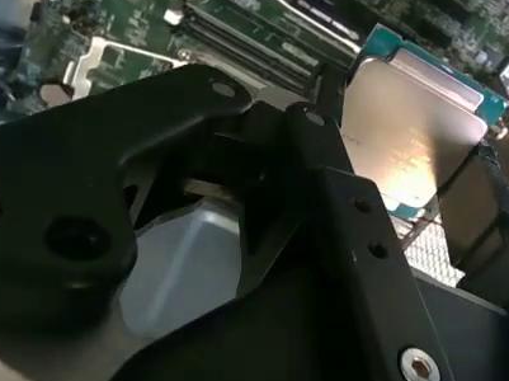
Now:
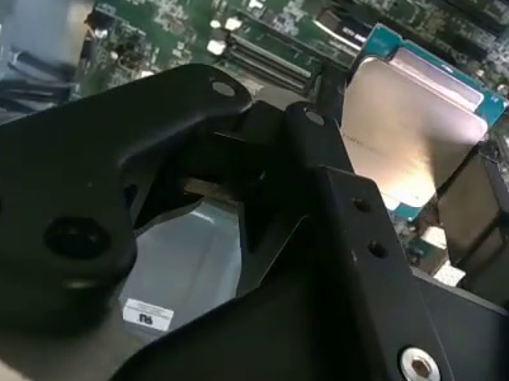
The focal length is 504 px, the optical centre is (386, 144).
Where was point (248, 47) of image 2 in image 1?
[207, 20]
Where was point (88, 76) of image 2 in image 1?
[38, 40]
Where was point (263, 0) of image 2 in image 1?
out of view
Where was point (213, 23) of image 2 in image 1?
out of view
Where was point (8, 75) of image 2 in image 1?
out of view
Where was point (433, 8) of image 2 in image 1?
out of view
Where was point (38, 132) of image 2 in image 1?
on the gripper
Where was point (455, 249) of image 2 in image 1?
on the gripper
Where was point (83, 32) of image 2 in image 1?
out of view
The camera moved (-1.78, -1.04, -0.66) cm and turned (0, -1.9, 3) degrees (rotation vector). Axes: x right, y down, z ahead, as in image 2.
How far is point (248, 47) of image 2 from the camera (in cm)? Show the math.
Match in image 1: (207, 20)
Lens distortion: small
Corrected for the turn = (207, 20) rotated by (0, 1.9, -3) degrees = (219, 30)
Parallax in x = 219 - 248 = -29 px
Pixels from centre = 219 - 386 = -167 px
Depth = (focal length · move right - pixels from centre · move ahead) / parallax = (504 · (-1.78) - (-167) · (-0.66)) / (-29) = (-897.12 - 110.22) / (-29) = -1007.34 / (-29) = 34.7 cm
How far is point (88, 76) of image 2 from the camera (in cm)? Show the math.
Match in image 1: (38, 40)
Lens distortion: small
Corrected for the turn = (38, 40) rotated by (0, 1.9, -3) degrees = (57, 60)
Parallax in x = 57 - 88 = -31 px
Pixels from centre = 57 - 386 = -329 px
Depth = (focal length · move right - pixels from centre · move ahead) / parallax = (504 · (-1.78) - (-329) · (-0.66)) / (-31) = (-897.12 - 217.14) / (-31) = -1114.26 / (-31) = 35.9 cm
